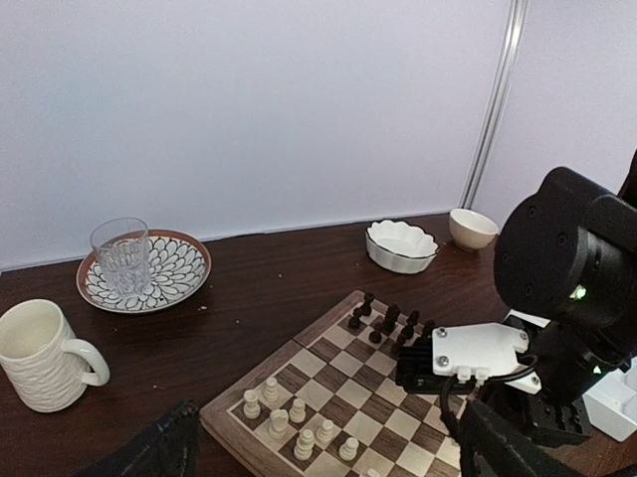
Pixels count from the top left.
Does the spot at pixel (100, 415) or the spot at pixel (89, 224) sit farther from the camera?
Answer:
the spot at pixel (89, 224)
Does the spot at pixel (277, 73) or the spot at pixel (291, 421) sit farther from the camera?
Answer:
the spot at pixel (277, 73)
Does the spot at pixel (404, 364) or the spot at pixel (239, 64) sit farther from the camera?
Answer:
the spot at pixel (239, 64)
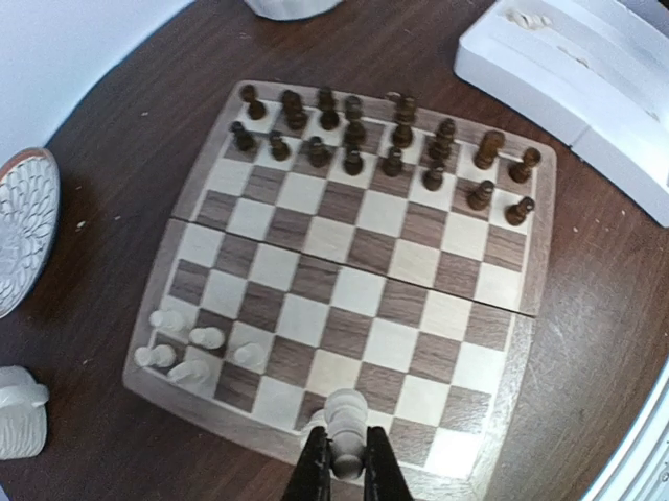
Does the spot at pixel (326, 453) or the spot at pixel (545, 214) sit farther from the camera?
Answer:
the spot at pixel (545, 214)
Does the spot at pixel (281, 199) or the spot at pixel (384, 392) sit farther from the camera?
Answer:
the spot at pixel (281, 199)
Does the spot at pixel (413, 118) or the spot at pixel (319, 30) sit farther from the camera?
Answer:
the spot at pixel (319, 30)
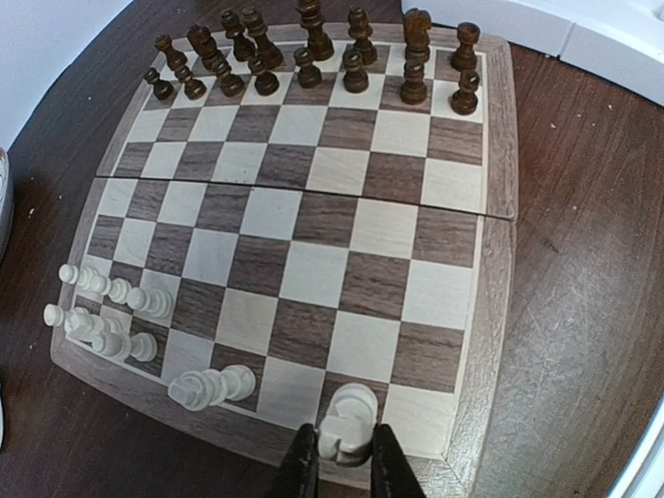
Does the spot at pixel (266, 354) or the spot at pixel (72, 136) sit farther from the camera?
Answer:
the spot at pixel (72, 136)
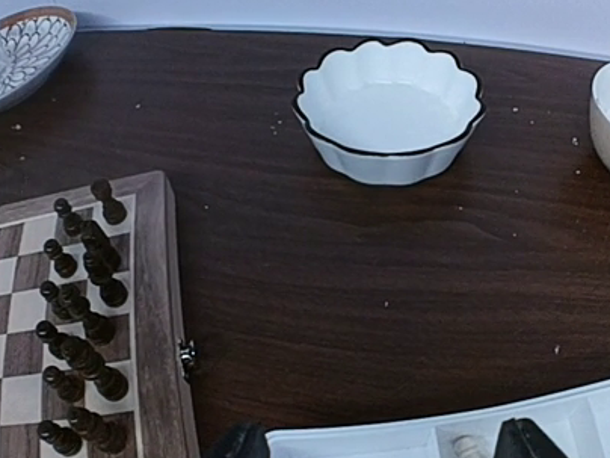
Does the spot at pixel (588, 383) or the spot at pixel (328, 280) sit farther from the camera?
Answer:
the spot at pixel (328, 280)
